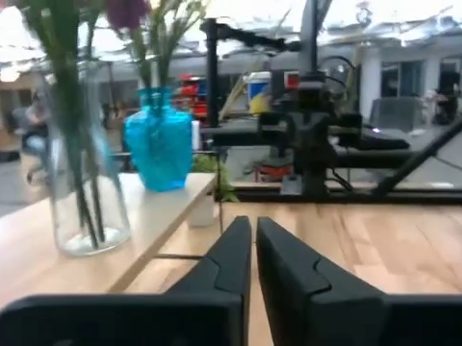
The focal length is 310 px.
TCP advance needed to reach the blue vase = 276 millimetres
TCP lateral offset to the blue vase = Left: 93 millimetres
